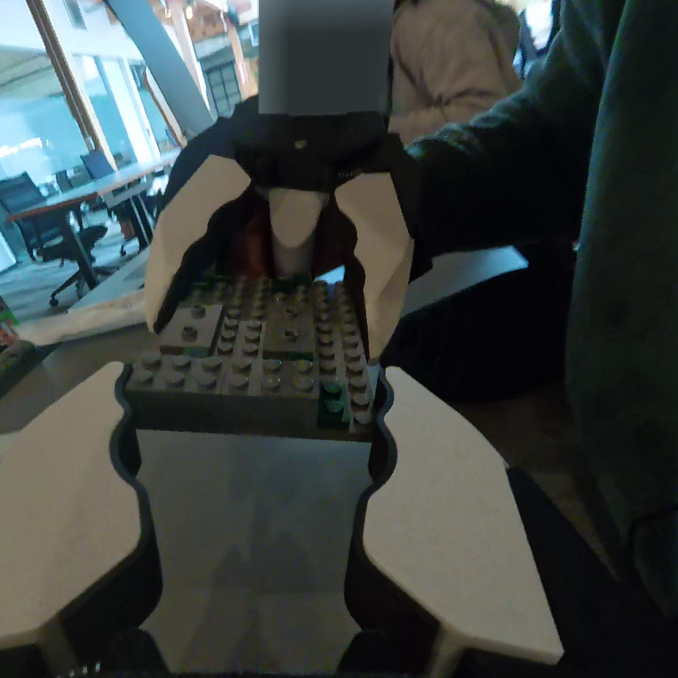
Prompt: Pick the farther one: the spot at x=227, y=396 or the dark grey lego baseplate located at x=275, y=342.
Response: dark grey lego baseplate located at x=275, y=342

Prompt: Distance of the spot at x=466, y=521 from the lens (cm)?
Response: 7.9

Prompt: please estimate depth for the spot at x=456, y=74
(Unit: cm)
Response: 97.9

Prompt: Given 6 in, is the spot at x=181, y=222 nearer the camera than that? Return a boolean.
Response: false

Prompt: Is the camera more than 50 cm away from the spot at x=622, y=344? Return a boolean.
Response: false

